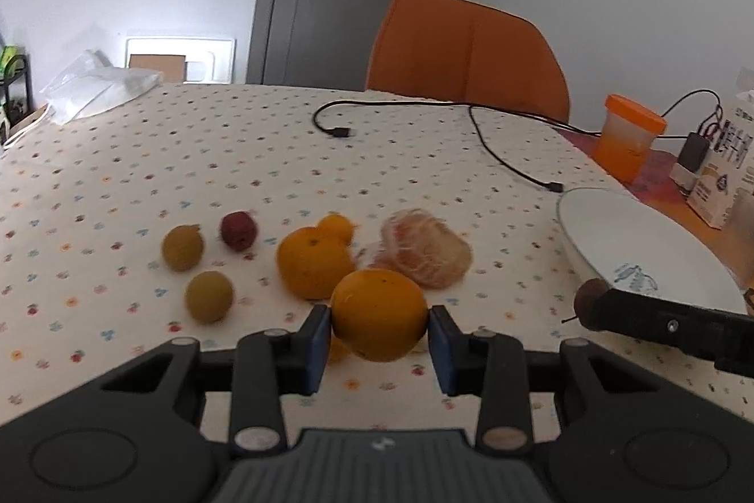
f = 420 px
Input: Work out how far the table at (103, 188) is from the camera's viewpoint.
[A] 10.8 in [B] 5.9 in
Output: [A] 10.8 in
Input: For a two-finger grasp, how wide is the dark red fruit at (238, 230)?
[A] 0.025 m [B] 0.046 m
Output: [A] 0.025 m
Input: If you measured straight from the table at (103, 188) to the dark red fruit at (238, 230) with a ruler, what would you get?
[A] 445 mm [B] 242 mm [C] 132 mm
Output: [C] 132 mm
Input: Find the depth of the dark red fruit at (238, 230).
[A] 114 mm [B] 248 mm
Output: [B] 248 mm
